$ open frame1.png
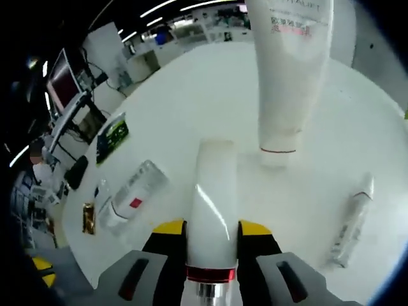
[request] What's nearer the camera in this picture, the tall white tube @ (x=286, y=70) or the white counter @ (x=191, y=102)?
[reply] The tall white tube.
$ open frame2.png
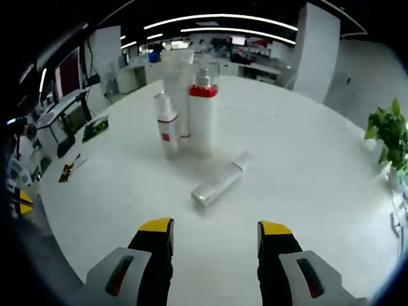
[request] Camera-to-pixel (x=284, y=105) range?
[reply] ~0.503 m.
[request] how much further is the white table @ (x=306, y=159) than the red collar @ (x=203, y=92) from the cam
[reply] ~0.103 m.
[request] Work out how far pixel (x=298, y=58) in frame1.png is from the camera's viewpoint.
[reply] ~0.044 m.
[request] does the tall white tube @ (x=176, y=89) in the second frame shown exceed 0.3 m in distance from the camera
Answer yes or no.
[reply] No.
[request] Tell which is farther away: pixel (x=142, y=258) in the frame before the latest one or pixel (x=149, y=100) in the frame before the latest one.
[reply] Pixel (x=149, y=100) in the frame before the latest one.
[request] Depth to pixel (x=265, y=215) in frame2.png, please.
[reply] ~0.182 m.
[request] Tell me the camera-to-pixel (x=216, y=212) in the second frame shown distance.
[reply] ~0.185 m.
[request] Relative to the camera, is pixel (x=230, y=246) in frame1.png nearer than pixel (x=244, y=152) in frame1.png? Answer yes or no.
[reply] Yes.
